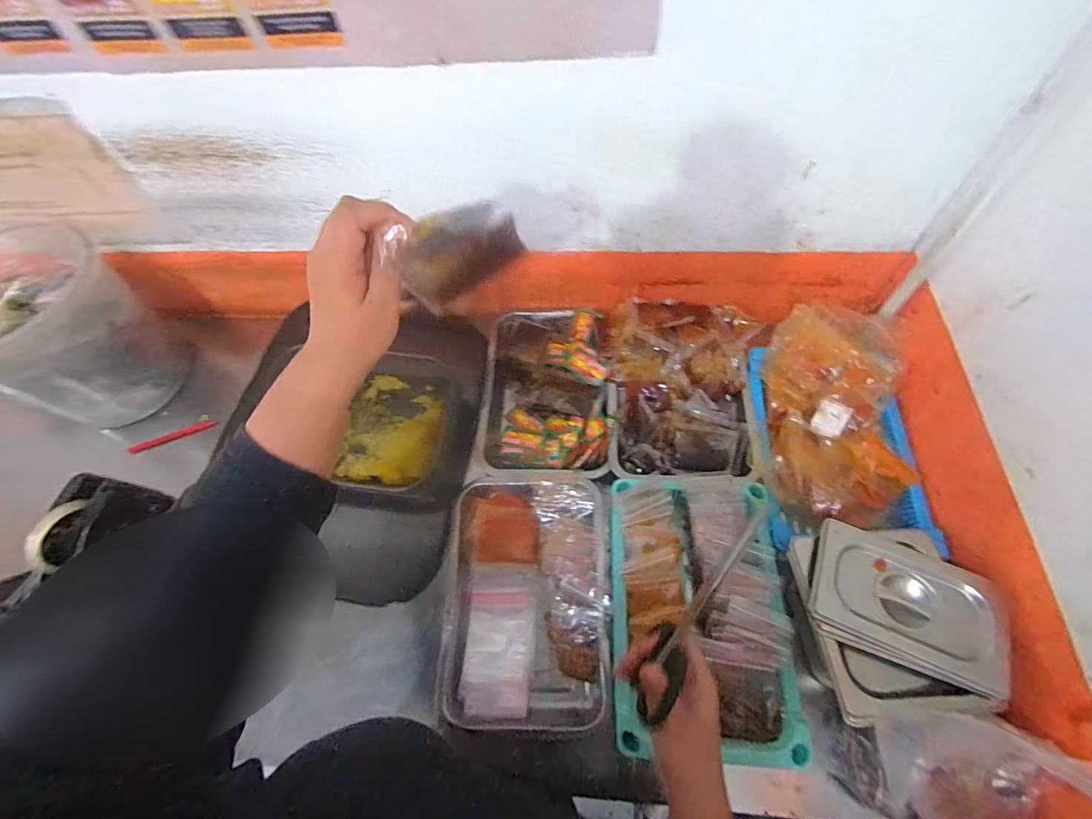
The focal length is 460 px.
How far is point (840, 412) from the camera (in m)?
0.574
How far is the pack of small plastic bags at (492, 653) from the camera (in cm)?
57.1
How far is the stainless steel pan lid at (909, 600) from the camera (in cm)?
47.8
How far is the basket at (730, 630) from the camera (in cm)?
56.4
